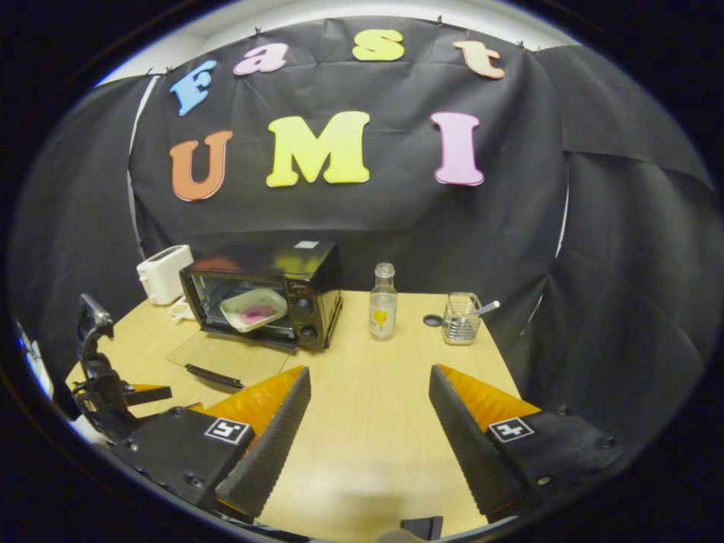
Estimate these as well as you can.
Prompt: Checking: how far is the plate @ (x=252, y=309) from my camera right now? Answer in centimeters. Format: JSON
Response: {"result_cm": 54.3}

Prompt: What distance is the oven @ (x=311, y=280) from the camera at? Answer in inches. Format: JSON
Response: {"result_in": 16.5}

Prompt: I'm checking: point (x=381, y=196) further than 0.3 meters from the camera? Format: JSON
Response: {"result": true}

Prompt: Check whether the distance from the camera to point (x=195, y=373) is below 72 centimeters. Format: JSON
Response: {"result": true}

